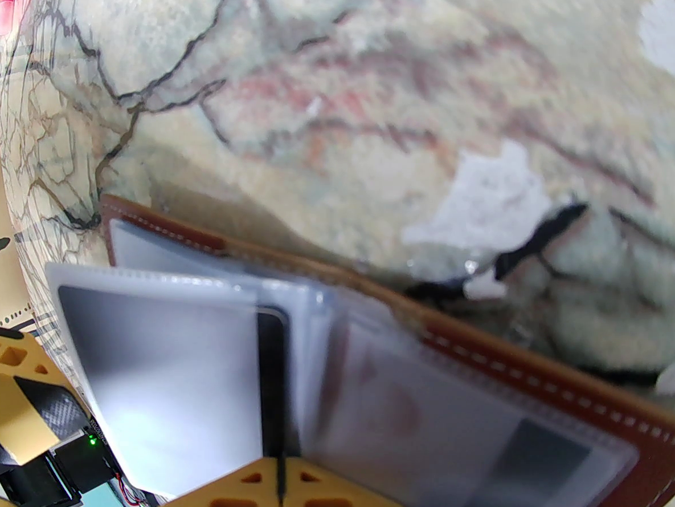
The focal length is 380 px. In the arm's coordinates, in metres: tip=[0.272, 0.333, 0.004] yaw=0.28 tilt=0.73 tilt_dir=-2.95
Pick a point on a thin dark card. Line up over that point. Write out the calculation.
Thin dark card: at (271, 367)
Going straight down, the gripper lands at: (300, 436)
Gap right in the image ≈ -0.001 m
Gap up in the image ≈ 0.030 m
Image right, in the arm's axes = (cos(yaw), sin(yaw)) = (cos(0.28), sin(0.28)) = (0.961, 0.276)
Image up, in the arm's axes = (-sin(yaw), cos(yaw)) = (-0.276, 0.961)
Move = gap right * image right + gap up * image up = -0.001 * (0.961, 0.276) + 0.030 * (-0.276, 0.961) = (-0.009, 0.029) m
Target = tip + move = (0.272, 0.333) + (-0.009, 0.029) = (0.263, 0.362) m
Length of the move = sqrt((-0.009)^2 + 0.029^2) = 0.030 m
Already lined up (within 0.02 m)? 0.030 >= 0.02, so no
